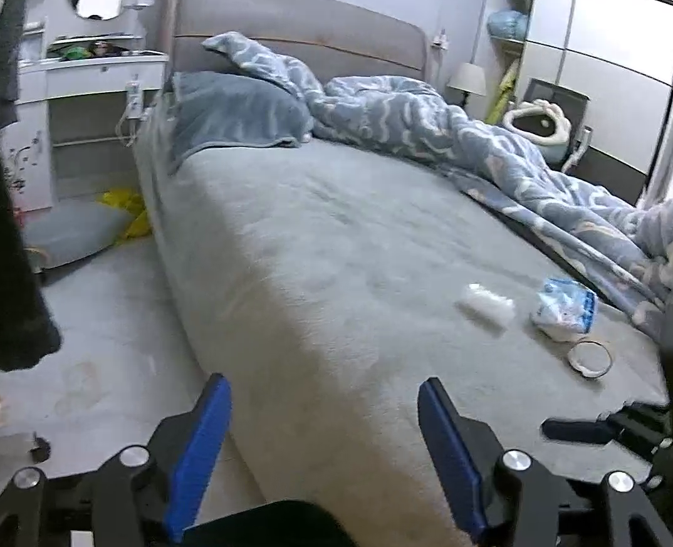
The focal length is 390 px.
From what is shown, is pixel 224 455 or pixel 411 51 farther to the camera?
pixel 411 51

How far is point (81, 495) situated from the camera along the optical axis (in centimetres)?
6.2

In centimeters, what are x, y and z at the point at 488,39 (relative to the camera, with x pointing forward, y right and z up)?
(235.4, 116.0, 176.7)

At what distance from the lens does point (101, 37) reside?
1.173 metres

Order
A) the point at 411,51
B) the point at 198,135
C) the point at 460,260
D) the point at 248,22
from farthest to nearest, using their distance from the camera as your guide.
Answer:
the point at 411,51
the point at 248,22
the point at 198,135
the point at 460,260

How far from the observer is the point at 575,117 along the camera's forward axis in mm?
1840

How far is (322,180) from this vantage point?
760mm

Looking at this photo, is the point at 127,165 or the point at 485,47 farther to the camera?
the point at 485,47

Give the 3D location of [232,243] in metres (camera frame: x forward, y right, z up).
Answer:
(0.580, -0.161, 0.047)

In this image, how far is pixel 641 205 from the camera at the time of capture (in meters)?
1.674

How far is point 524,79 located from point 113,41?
2.440 meters

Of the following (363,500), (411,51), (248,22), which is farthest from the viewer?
(411,51)

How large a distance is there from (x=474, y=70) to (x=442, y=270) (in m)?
2.301

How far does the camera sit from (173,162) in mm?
914

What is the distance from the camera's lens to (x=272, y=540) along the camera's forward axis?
1.278 ft

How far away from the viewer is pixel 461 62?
7.730ft

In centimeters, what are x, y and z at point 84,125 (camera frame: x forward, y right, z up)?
(133.4, -109.8, 66.5)

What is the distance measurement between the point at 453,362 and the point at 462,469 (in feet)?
0.922

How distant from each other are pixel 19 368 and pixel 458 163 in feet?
3.557

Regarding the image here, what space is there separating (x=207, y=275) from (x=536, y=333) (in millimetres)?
528

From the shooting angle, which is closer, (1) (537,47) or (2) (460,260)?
(2) (460,260)

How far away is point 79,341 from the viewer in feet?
2.650

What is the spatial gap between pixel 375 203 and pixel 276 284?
302mm
